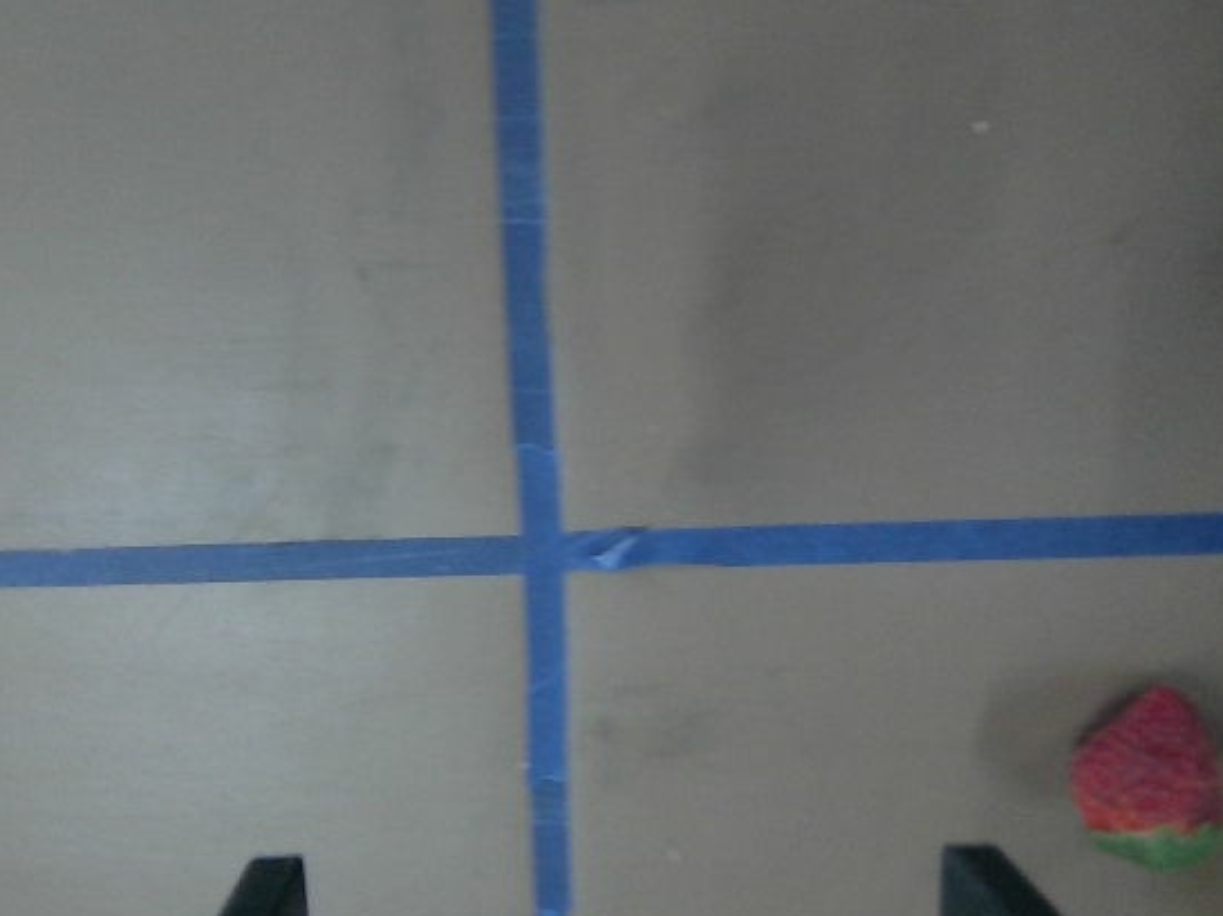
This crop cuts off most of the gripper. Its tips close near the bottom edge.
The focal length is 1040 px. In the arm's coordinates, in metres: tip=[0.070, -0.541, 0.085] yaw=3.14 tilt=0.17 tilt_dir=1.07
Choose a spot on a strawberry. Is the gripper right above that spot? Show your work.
Strawberry: at (1150, 793)
Going straight down, the gripper lands at: (623, 648)
Error right in the picture ≈ 0.120 m
Error up in the picture ≈ -0.031 m
Picture right, in the arm's axes = (cos(yaw), sin(yaw)) = (cos(3.14), sin(3.14)) = (-1.000, 0.002)
Picture up, in the arm's axes = (-sin(yaw), cos(yaw)) = (-0.002, -1.000)
Move = error right × picture right + error up × picture up = 0.120 × (-1.000, 0.002) + (-0.031) × (-0.002, -1.000) = (-0.120, 0.031) m
Target = tip + move = (0.070, -0.541) + (-0.120, 0.031) = (-0.050, -0.510) m
Distance to move = √((-0.120)² + 0.031²) = 0.124 m
Lined up (within 0.02 m)? 0.124 ≥ 0.02, so no
